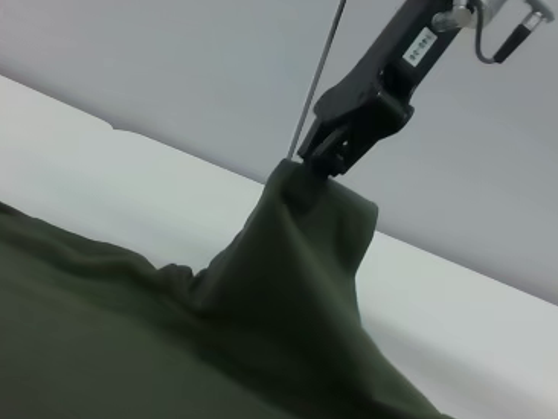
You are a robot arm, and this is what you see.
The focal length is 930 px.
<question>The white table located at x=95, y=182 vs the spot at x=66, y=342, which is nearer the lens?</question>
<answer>The spot at x=66, y=342, I think.</answer>
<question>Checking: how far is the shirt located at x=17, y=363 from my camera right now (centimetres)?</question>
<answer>The camera is 46.7 centimetres from the shirt located at x=17, y=363.</answer>
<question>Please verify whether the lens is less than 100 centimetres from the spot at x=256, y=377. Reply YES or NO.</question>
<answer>YES</answer>
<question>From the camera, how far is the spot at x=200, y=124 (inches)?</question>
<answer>36.8 inches.</answer>
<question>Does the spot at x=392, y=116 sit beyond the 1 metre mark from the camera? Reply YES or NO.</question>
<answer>NO</answer>
